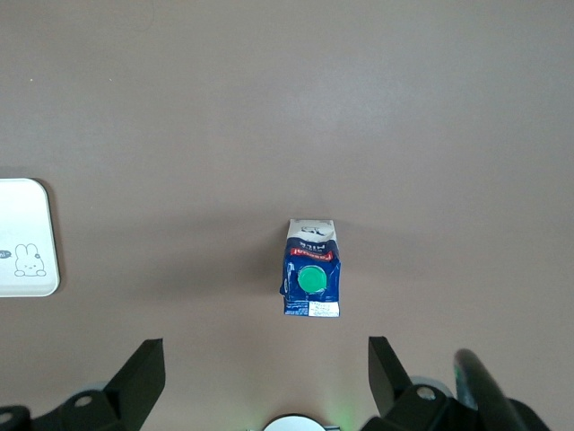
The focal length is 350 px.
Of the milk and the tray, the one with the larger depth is the tray.
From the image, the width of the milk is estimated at 7 cm.
